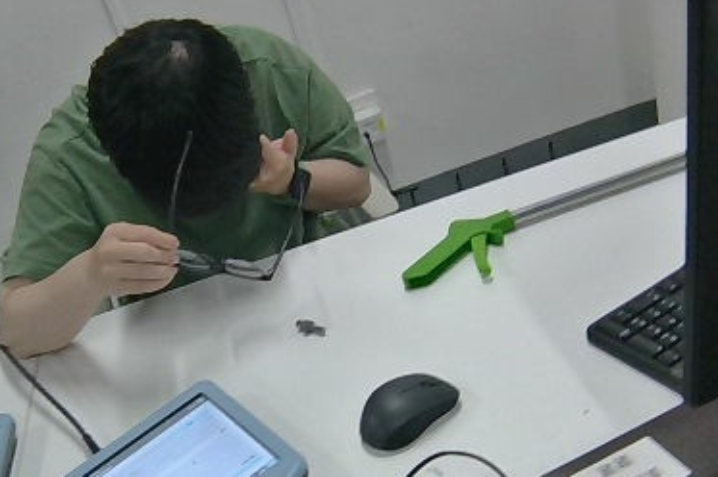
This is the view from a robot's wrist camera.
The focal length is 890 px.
Input: check: width of the mouse at (405, 406) < 0.09 m? (yes/no)
Output: Yes
Input: Measure how far the keyboard at (641, 331) and the mouse at (405, 406) are from each other. I need it in metres. Roughly is fine. Leave out the unit.
Output: 0.24
Input: Camera distance of the mouse at (405, 406)? I need it in metres. Roughly is fine. Leave out the unit.
Output: 0.88
Input: In this picture, how far from the camera is the keyboard at (641, 331)? I need it in metres. Roughly is fine. Leave out the unit.
Output: 0.87
Input: Along its longest axis, how long is the mouse at (405, 406)? I need it in metres. Roughly is fine. Leave out the unit.
Output: 0.10
